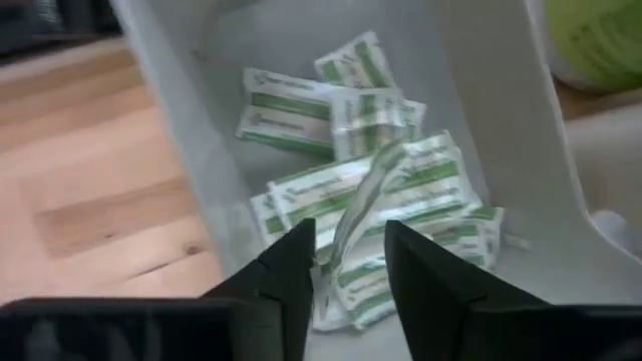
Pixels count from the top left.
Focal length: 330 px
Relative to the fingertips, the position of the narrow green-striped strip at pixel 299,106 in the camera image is higher.
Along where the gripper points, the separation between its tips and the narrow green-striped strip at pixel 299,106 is 65 mm.
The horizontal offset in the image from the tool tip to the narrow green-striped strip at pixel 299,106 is 22 mm to the left.
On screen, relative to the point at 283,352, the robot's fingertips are higher.
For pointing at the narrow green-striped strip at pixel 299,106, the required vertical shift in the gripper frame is up.
